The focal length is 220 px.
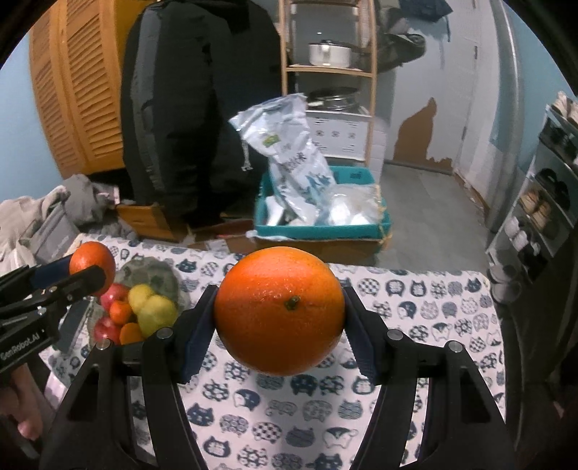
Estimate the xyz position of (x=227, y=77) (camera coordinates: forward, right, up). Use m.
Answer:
(0.471, -0.137, 0.412)

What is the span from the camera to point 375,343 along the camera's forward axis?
7.1cm

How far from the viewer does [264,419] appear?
238 mm

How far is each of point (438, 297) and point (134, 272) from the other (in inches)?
25.63

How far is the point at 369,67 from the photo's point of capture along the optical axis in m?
0.524

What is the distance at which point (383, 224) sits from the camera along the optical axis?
51.5 centimetres

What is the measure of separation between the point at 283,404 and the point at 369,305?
22.2 centimetres

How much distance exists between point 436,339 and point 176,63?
0.839 meters

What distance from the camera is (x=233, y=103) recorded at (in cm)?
51.1

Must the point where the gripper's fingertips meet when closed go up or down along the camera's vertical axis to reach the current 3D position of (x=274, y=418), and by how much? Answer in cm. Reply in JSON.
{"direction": "down", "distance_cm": 22.9}

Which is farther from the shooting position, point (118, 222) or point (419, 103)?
point (419, 103)

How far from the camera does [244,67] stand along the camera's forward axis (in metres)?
0.491

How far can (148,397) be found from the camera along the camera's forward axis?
0.141 feet

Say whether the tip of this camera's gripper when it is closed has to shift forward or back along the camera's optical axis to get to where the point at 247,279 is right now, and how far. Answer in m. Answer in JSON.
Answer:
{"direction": "back", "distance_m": 0.029}

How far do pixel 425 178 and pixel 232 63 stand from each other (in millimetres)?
1507

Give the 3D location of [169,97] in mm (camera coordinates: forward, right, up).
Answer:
(441, -281, 350)

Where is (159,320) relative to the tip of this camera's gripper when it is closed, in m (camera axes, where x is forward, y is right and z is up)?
(0.161, -0.185, -0.096)

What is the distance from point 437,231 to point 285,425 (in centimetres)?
116.6

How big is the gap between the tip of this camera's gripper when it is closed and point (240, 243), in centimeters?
68.3

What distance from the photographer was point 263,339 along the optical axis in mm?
88

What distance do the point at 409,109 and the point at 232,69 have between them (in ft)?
4.285

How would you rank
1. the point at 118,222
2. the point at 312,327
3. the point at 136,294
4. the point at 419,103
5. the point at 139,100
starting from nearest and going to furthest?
1. the point at 312,327
2. the point at 136,294
3. the point at 139,100
4. the point at 118,222
5. the point at 419,103

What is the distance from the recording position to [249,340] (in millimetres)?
89

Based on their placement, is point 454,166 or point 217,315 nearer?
point 217,315

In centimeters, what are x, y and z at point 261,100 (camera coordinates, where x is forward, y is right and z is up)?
(56.3, -5.3, 38.5)

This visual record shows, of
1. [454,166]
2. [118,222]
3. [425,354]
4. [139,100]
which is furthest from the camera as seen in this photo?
[454,166]

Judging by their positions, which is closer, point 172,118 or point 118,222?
point 172,118
